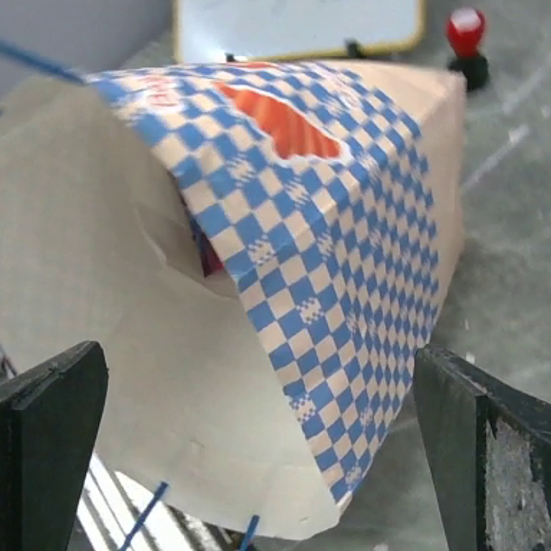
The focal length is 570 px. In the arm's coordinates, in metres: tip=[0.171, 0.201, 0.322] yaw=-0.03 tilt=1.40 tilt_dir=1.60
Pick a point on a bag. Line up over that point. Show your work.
Bag: at (341, 215)
Spot straight below the gripper: (408, 508)
Offset right in the picture ≈ 0.003 m
Offset up in the picture ≈ 0.110 m
Picture right, in the arm's axes = (cos(yaw), sin(yaw)) = (cos(-0.03), sin(-0.03)) = (1.000, -0.030)
Picture up, in the arm's axes = (-sin(yaw), cos(yaw)) = (0.030, 1.000)
Move = offset right · picture right + offset up · picture up = 0.003 · (1.000, -0.030) + 0.110 · (0.030, 1.000) = (0.006, 0.110) m
Goal = tip + move = (0.171, 0.201) + (0.006, 0.110) = (0.177, 0.311) m
Distance to move = √(0.006² + 0.110²) = 0.110 m
Lined up already (within 0.02 m)? 0.110 ≥ 0.02, so no
